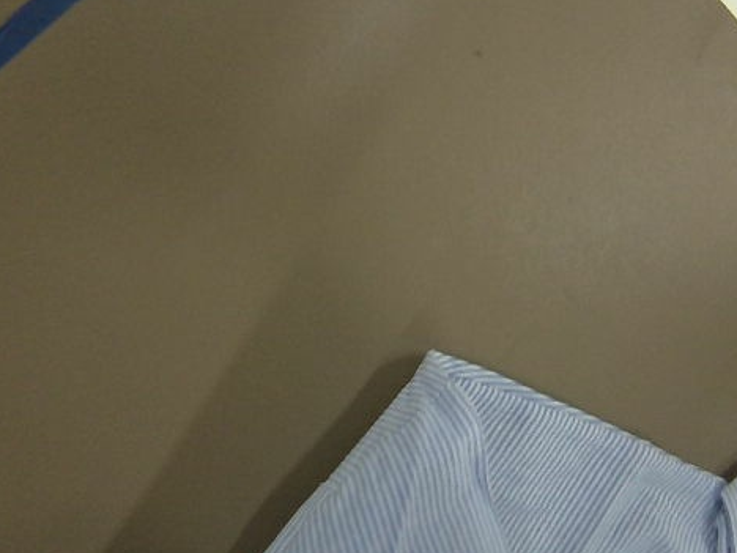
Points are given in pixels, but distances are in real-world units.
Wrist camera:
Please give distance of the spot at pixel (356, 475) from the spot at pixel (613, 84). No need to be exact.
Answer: 20 cm
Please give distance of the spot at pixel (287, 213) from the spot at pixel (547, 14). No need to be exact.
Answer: 15 cm
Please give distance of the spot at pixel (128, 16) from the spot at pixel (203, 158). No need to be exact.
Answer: 5 cm
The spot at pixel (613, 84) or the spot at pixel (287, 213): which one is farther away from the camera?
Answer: the spot at pixel (613, 84)
